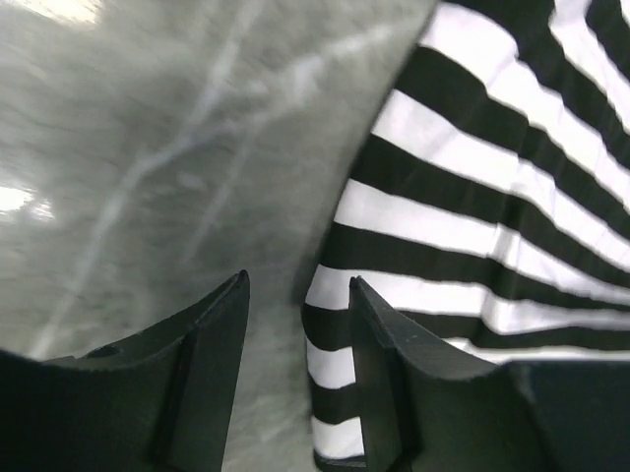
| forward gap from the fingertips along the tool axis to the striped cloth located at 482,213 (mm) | 61 |
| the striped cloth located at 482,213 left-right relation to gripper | right |
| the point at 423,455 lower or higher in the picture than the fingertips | lower |
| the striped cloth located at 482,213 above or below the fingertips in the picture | above |
